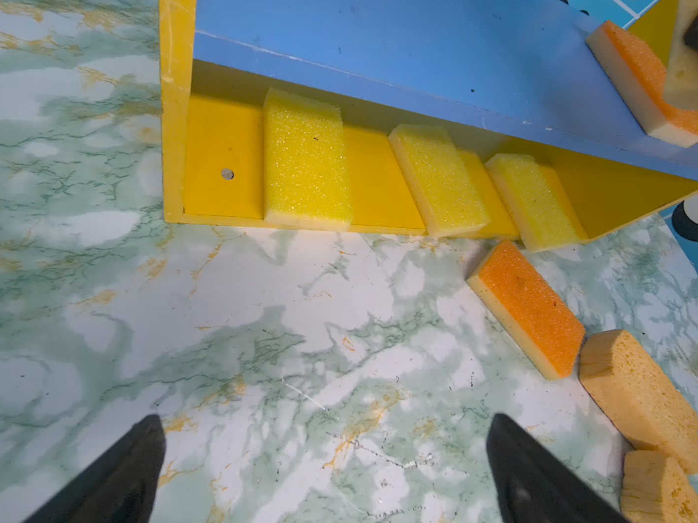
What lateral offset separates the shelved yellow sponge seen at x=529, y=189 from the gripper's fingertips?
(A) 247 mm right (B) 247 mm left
A
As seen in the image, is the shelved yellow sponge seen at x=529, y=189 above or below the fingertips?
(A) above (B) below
A
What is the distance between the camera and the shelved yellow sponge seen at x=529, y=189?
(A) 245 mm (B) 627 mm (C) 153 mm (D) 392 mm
D
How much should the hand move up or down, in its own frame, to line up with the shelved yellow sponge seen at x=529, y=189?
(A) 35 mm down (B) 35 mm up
A
